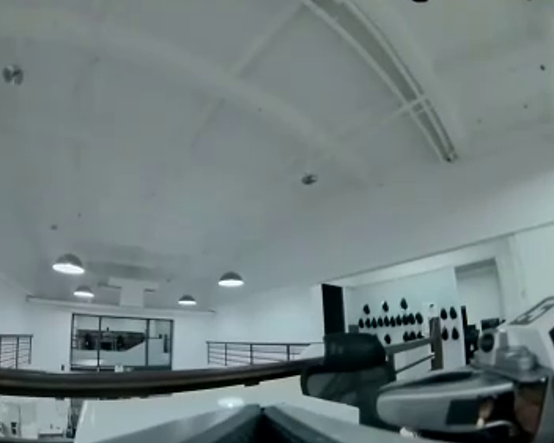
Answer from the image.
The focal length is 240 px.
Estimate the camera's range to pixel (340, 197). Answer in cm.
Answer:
Roughly 460.7 centimetres.
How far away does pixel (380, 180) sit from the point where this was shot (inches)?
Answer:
Roughly 161.2 inches.
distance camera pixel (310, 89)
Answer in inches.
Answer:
Roughly 107.8 inches.
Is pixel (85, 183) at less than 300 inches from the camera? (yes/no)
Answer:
Yes.
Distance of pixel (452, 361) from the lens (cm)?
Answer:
Roughly 372.9 centimetres.
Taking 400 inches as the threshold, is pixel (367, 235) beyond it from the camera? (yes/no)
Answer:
No.
